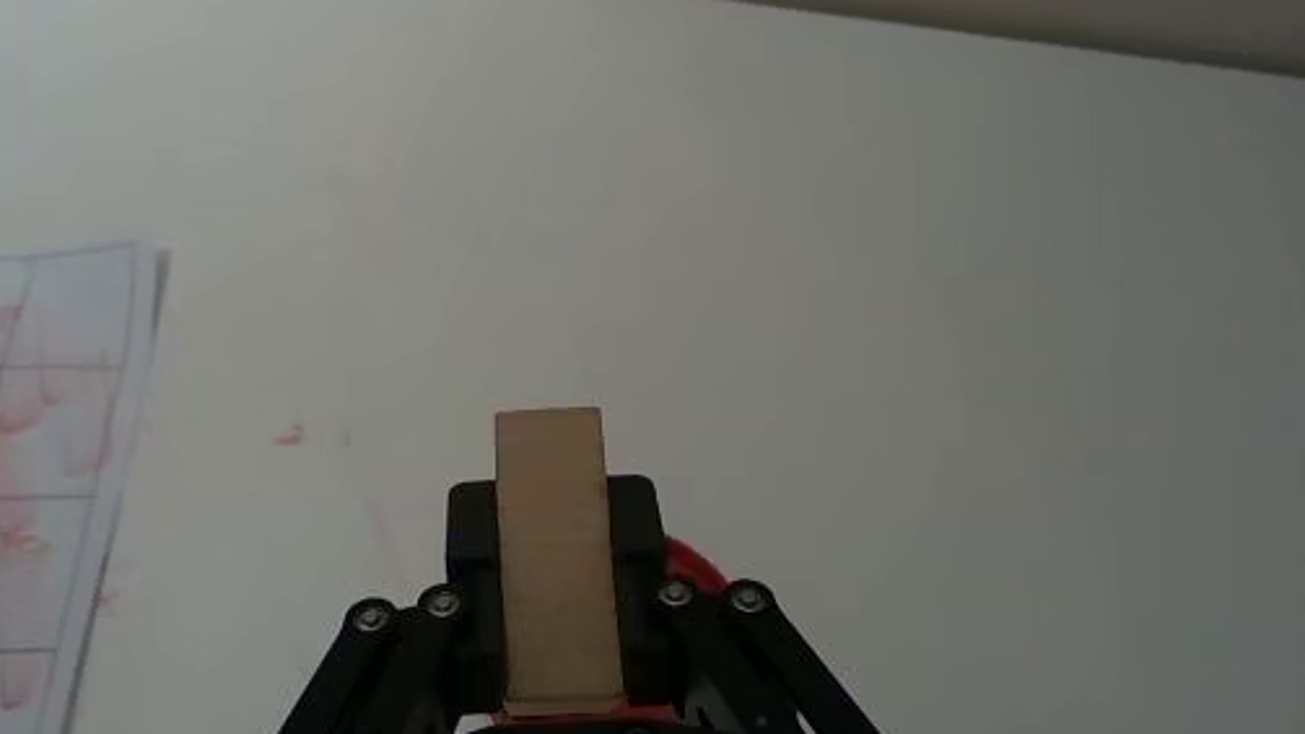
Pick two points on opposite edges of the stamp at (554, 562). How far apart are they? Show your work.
True span: about 1.6 cm
Edge pixels: (501, 565), (610, 559)
Span in the image = sqrt((610 - 501)^2 + (565 - 559)^2) = 109 px
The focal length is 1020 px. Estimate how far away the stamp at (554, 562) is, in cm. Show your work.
Distance = focal length * true span / span in the image = 1020 * 1.6 / 109 = 15.0 cm
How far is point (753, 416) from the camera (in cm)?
29.1
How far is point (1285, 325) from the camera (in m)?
0.325
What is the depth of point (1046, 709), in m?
0.249
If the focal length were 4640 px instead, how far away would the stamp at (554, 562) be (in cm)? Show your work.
Distance = focal length * true span / span in the image = 4640 * 1.6 / 109 = 68.1 cm
